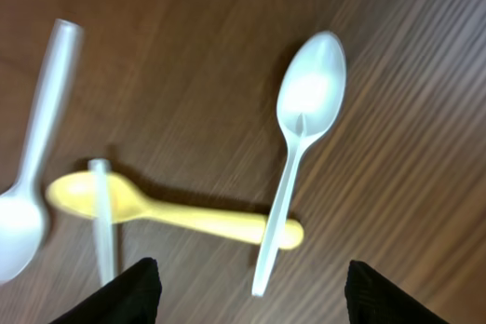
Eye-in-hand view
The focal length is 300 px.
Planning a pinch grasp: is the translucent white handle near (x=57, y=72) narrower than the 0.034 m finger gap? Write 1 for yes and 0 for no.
1

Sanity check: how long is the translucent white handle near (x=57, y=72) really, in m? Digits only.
0.10

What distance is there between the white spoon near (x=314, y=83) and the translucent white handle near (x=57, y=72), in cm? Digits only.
15

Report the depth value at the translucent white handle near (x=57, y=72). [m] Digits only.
0.18

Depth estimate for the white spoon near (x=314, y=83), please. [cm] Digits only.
17

